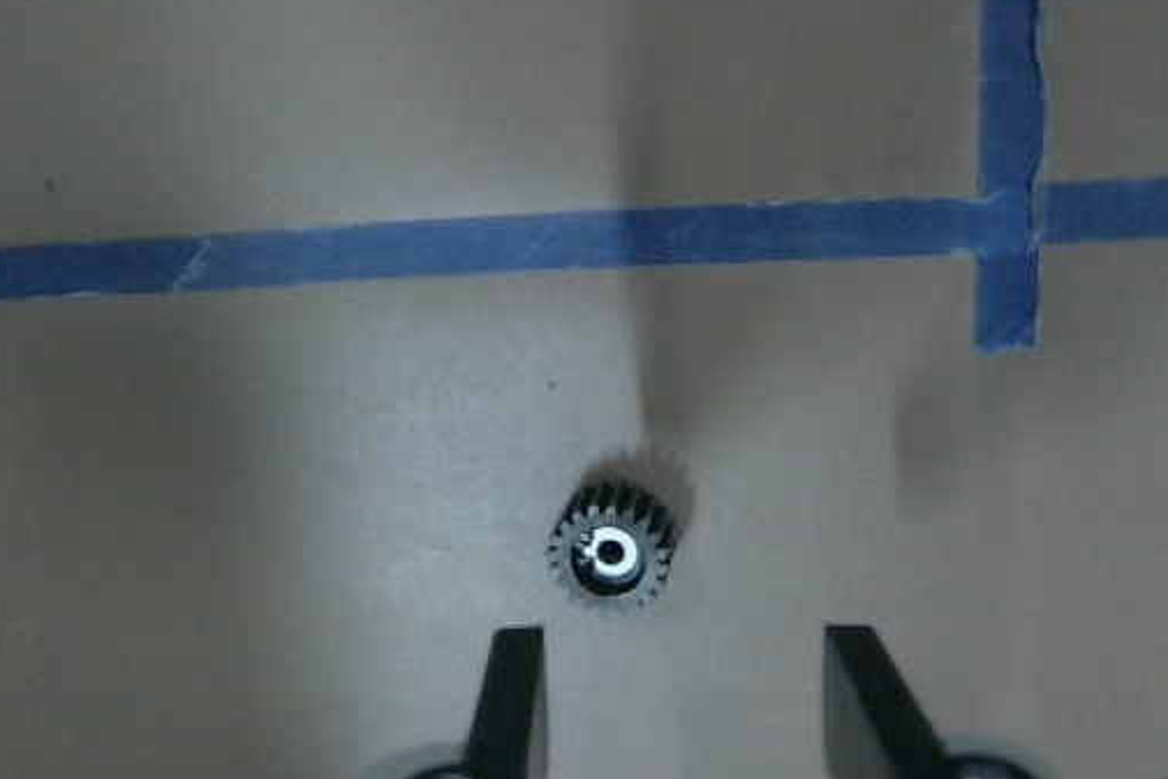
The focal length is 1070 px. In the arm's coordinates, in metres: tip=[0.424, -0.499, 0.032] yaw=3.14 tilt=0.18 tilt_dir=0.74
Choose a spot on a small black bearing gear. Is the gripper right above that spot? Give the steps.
Small black bearing gear: at (611, 544)
Spot straight below the gripper: (697, 583)
Offset right in the image ≈ -0.015 m
Offset up in the image ≈ 0.009 m
Image right, in the arm's axes = (cos(yaw), sin(yaw)) = (cos(3.14), sin(3.14)) = (-1.000, 0.002)
Image up, in the arm's axes = (-sin(yaw), cos(yaw)) = (-0.002, -1.000)
Move = offset right × image right + offset up × image up = -0.015 × (-1.000, 0.002) + 0.009 × (-0.002, -1.000) = (0.015, -0.009) m
Target = tip + move = (0.424, -0.499) + (0.015, -0.009) = (0.439, -0.508) m
Distance to move = √(0.015² + (-0.009)²) = 0.017 m
Lined up (within 0.02 m)? 0.017 < 0.02, so yes
